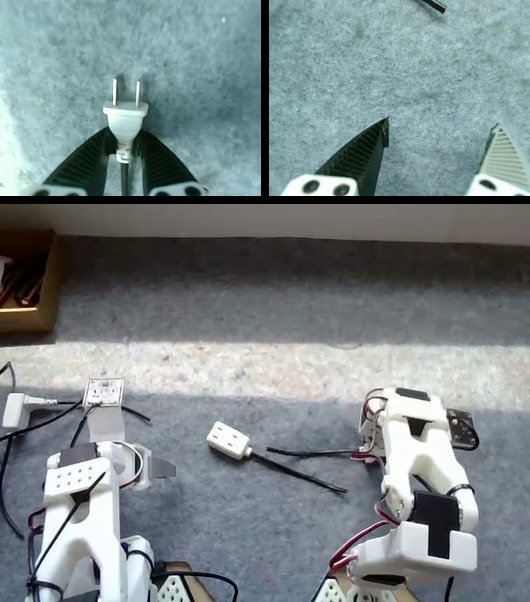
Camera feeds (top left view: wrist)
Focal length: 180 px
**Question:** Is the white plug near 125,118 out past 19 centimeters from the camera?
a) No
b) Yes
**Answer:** a

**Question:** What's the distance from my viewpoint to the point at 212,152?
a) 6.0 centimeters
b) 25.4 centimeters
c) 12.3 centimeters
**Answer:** c

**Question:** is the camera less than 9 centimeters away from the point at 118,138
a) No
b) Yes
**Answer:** a

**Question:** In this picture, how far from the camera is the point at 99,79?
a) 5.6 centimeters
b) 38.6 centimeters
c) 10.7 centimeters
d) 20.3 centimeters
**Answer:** c

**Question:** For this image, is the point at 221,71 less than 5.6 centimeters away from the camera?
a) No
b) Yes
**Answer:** a

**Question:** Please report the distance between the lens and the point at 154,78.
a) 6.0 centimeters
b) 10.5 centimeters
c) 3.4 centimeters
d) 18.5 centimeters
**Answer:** b

